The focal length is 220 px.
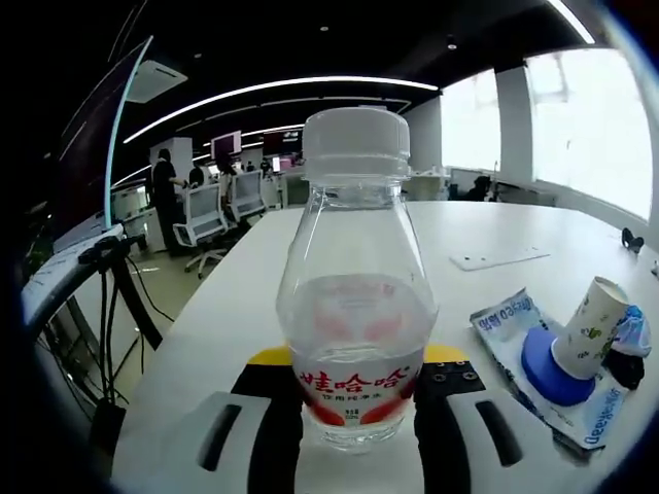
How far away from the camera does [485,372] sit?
0.15m

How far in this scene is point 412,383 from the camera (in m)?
0.08

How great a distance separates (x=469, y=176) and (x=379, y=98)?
3.49m

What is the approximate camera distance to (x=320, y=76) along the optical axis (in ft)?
9.62

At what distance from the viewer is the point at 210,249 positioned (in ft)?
7.63

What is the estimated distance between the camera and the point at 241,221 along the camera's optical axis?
2458 mm

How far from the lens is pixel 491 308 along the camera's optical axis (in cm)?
20.0

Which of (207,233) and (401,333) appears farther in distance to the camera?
(207,233)

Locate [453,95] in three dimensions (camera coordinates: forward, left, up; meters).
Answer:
(2.966, -1.947, 2.992)

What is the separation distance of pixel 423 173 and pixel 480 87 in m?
1.90

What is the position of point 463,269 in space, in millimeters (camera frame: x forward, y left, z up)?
(329, -189, -26)

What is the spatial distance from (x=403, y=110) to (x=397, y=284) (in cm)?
649.8

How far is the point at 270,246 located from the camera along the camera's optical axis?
1.516 ft

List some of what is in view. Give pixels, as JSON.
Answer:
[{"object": "water bottle", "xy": [356, 298]}]

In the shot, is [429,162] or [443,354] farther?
[429,162]

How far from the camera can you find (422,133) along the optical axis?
438.9 centimetres

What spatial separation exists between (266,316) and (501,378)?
0.26 metres

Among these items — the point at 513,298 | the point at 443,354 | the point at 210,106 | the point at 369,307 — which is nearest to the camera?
the point at 369,307
